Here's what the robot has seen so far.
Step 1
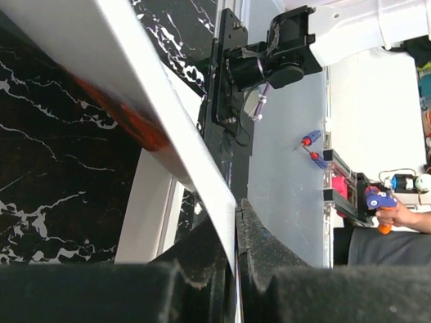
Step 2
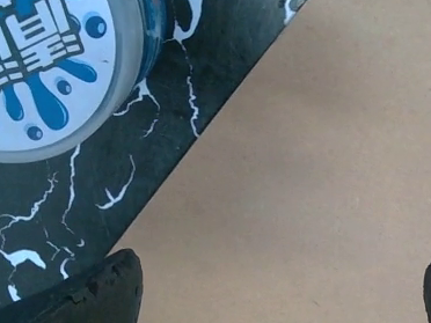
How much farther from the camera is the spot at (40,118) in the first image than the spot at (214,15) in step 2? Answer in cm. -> 10.8 centimeters
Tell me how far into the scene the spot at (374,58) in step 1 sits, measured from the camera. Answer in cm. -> 264.7 centimeters
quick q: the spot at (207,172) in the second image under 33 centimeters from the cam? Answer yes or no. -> yes
